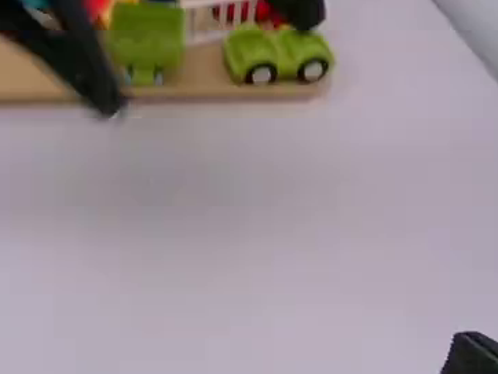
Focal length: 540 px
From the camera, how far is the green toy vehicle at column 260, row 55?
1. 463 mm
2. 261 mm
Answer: 1
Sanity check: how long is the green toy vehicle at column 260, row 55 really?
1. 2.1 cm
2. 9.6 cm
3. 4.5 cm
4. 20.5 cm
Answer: 2
